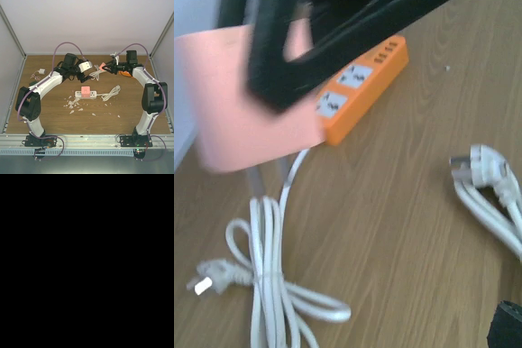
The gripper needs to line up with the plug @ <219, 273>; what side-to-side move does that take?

left 0.095 m

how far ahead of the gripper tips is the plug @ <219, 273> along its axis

approximately 0.201 m

